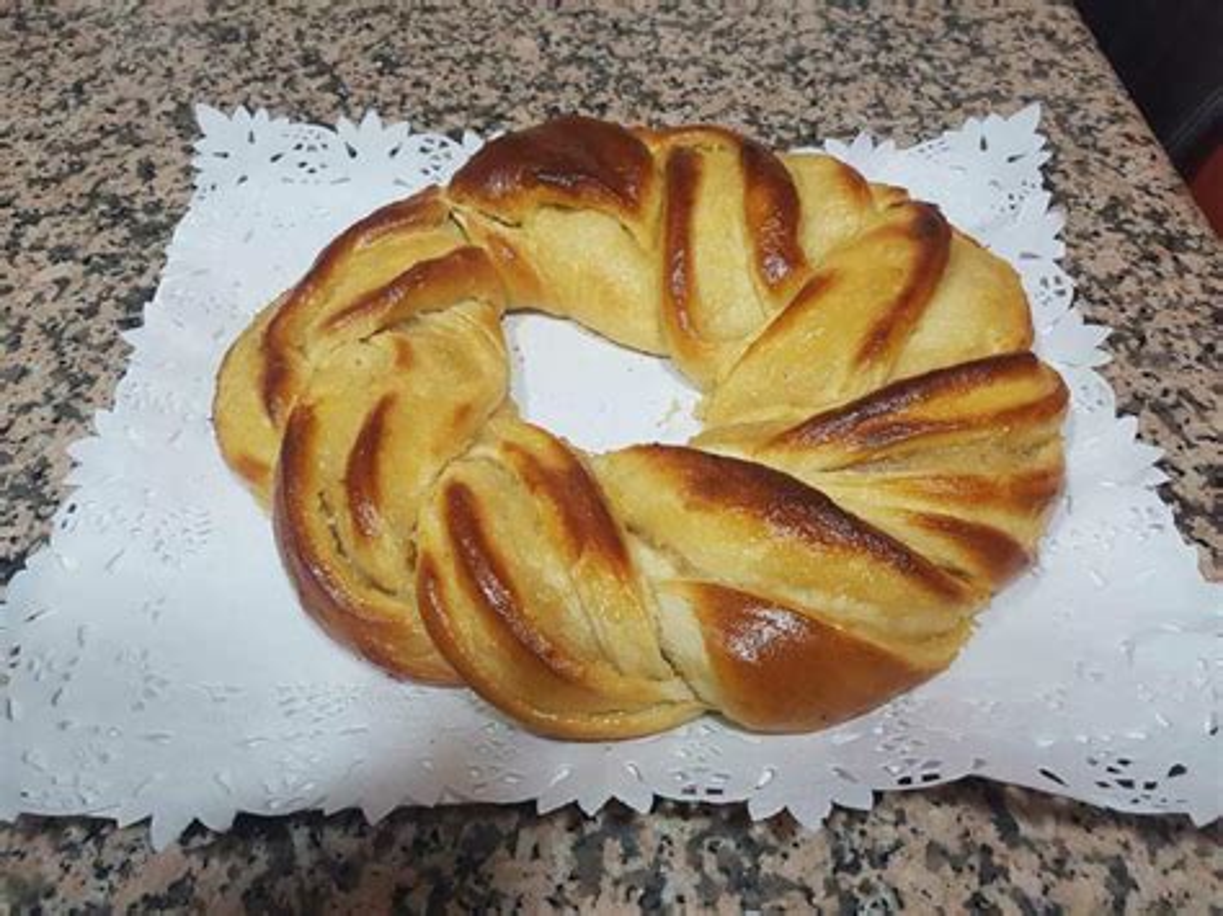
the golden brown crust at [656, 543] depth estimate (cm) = 63
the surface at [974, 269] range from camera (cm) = 71
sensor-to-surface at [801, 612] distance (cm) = 60
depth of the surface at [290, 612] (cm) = 65
